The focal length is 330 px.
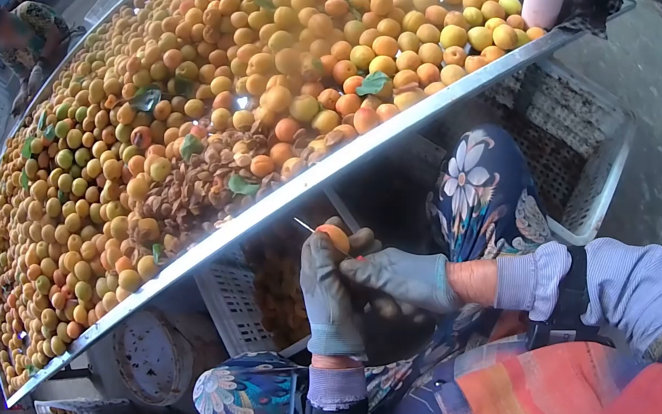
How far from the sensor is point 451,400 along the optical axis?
23.7 centimetres

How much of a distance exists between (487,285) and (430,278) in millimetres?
57

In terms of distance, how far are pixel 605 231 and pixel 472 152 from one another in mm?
668

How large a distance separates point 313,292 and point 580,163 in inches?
32.50

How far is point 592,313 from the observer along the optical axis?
8.79 inches

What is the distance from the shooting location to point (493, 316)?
34.4 centimetres

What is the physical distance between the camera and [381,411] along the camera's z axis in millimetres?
385

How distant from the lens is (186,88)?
1.852 feet

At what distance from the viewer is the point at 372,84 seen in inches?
17.25

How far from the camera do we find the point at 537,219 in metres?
0.36

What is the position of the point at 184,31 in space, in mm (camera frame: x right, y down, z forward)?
(-305, -340, 545)

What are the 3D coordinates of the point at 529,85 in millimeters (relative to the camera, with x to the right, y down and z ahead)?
(486, -303, 673)

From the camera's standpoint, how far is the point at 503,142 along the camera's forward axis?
0.36 m

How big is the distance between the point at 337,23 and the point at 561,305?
1.722 ft

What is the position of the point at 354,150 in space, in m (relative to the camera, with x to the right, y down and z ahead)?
(0.029, -0.071, 0.413)

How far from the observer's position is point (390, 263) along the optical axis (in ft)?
1.09
